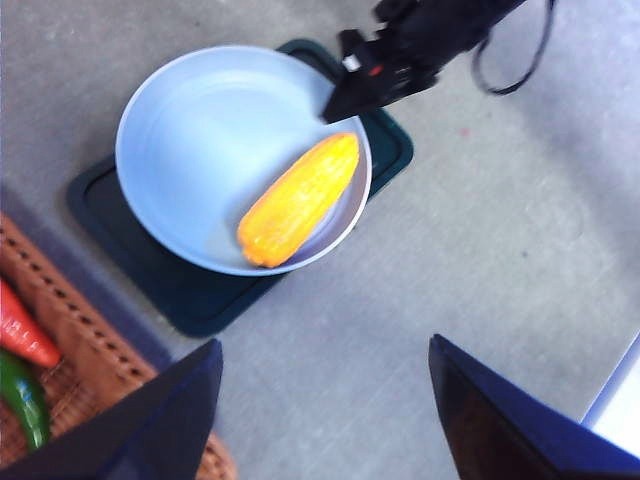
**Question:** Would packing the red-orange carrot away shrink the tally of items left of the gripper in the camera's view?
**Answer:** yes

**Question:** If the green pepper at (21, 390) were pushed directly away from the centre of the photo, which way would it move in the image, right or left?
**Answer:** left

